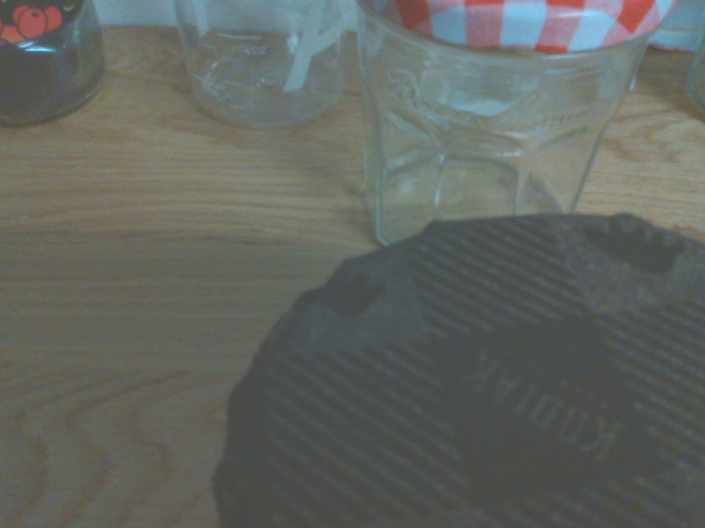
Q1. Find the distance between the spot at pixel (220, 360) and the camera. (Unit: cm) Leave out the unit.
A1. 20.6

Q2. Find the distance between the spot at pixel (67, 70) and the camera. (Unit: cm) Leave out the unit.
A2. 28.7

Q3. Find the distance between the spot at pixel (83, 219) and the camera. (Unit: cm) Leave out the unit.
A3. 24.8

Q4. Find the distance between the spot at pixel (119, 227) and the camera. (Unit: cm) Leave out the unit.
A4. 24.5

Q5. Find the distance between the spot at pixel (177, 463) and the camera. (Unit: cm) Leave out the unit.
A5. 18.4

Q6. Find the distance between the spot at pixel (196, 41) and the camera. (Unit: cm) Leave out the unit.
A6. 27.1

